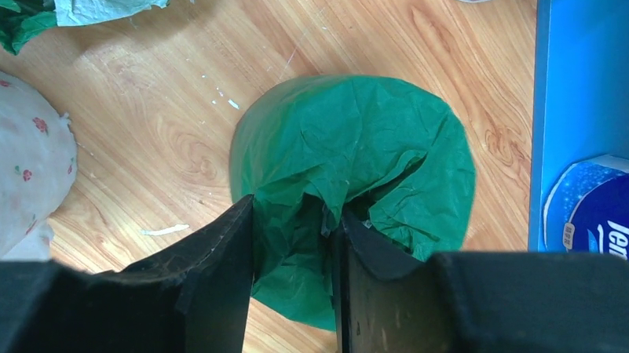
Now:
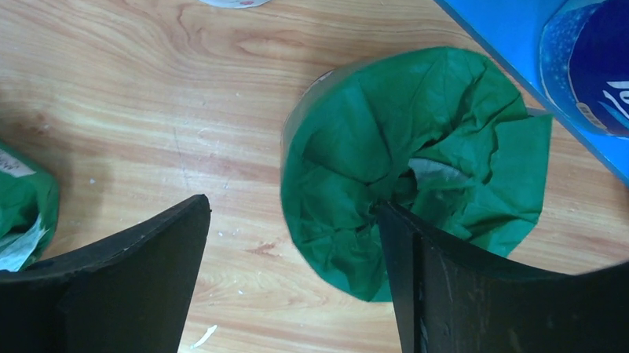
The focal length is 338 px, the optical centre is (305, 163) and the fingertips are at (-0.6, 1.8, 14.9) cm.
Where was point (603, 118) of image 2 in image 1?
[577, 241]
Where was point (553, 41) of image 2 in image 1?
[578, 176]
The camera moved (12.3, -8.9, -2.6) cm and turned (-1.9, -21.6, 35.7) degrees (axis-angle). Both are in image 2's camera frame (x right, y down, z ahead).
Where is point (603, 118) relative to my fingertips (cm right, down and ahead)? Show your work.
Same point in image 1: (577, 241)
Lens distortion: small
Without the rotation = (577, 241) rotated by (1.9, 21.6, -35.7) degrees = (880, -57)
Disparity in x = 880 - 603 = 277 px
Pixels from centre = 880 - 305 = 575 px
Depth = (focal length * move right - pixels from centre * move ahead) / disparity = (338 * 12.3 - 575 * (-2.6)) / 277 = (4157.4 - (-1495)) / 277 = 5652.4 / 277 = 20.4 cm
Right of the camera ~ 18.2 cm
Down from the camera ~ -2.7 cm
From the fingertips = (right, down, depth) - fingertips = (18.2, -2.7, 20.4) - (-0.6, 1.8, 14.9) = (18.8, -4.5, 5.5) cm
Between the fingers? no
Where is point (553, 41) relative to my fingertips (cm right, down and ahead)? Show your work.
Same point in image 1: (578, 176)
Lens distortion: small
Without the rotation = (578, 176) rotated by (1.9, 21.6, -35.7) degrees = (810, -135)
Disparity in x = 810 - 553 = 257 px
Pixels from centre = 810 - 305 = 505 px
Depth = (focal length * move right - pixels from centre * move ahead) / disparity = (338 * 12.3 - 505 * (-2.6)) / 257 = (4157.4 - (-1313)) / 257 = 5470.4 / 257 = 21.3 cm
Right of the camera ~ 15.8 cm
Down from the camera ~ -7.8 cm
From the fingertips = (right, down, depth) - fingertips = (15.8, -7.8, 21.3) - (-0.6, 1.8, 14.9) = (16.4, -9.6, 6.4) cm
Between the fingers? no
